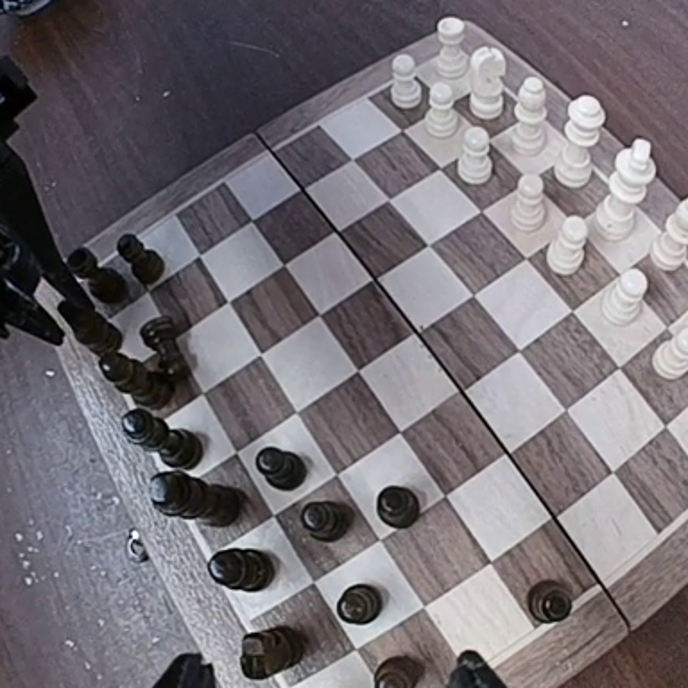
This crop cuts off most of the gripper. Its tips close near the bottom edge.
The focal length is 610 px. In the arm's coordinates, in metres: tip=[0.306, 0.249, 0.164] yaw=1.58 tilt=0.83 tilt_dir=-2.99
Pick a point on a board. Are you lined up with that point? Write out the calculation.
Board: pixel (373, 325)
Where the gripper would land, going straight down: (384, 639)
Gap right in the picture: about 0.002 m
Gap up in the picture: about 0.125 m
Picture right, in the arm's axes = (cos(yaw), sin(yaw)) = (cos(1.58), sin(1.58)) = (-0.009, 1.000)
Picture up, in the arm's axes = (-sin(yaw), cos(yaw)) = (-1.000, -0.009)
Move = gap right * picture right + gap up * picture up = 0.002 * (-0.009, 1.000) + 0.125 * (-1.000, -0.009) = (-0.125, 0.001) m
Goal = tip + move = (0.306, 0.249) + (-0.125, 0.001) = (0.181, 0.250) m
Distance to move = sqrt((-0.125)^2 + 0.001^2) = 0.125 m
Lined up (within 0.02 m)? 0.125 >= 0.02, so no
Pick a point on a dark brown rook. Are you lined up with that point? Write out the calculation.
Dark brown rook: pixel (269, 651)
Where the gripper would land, going straight down: (384, 639)
Gap right in the picture: about -0.035 m
Gap up in the picture: about -0.002 m
Picture right, in the arm's axes = (cos(yaw), sin(yaw)) = (cos(1.58), sin(1.58)) = (-0.009, 1.000)
Picture up, in the arm's axes = (-sin(yaw), cos(yaw)) = (-1.000, -0.009)
Move = gap right * picture right + gap up * picture up = -0.035 * (-0.009, 1.000) + (-0.002) * (-1.000, -0.009) = (0.002, -0.035) m
Goal = tip + move = (0.306, 0.249) + (0.002, -0.035) = (0.308, 0.214) m
Distance to move = sqrt(0.002^2 + (-0.035)^2) = 0.035 m
Lined up (within 0.02 m)? 0.035 >= 0.02, so no
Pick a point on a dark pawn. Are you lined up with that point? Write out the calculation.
Dark pawn: pixel (147, 266)
Where the gripper would land, going straight down: (384, 639)
Gap right in the picture: about -0.101 m
Gap up in the picture: about 0.163 m
Picture right, in the arm's axes = (cos(yaw), sin(yaw)) = (cos(1.58), sin(1.58)) = (-0.009, 1.000)
Picture up, in the arm's axes = (-sin(yaw), cos(yaw)) = (-1.000, -0.009)
Move = gap right * picture right + gap up * picture up = -0.101 * (-0.009, 1.000) + 0.163 * (-1.000, -0.009) = (-0.162, -0.102) m
Goal = tip + move = (0.306, 0.249) + (-0.162, -0.102) = (0.144, 0.147) m
Distance to move = sqrt((-0.162)^2 + (-0.102)^2) = 0.191 m
Lined up (within 0.02 m)? 0.191 >= 0.02, so no
